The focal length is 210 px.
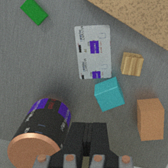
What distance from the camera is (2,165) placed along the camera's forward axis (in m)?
1.464

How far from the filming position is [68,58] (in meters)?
0.347

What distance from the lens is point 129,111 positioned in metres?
0.377

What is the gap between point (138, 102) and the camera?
35.8 centimetres

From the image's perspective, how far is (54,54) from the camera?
13.63 inches

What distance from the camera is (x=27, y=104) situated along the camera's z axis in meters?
0.386

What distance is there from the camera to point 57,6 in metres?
0.317
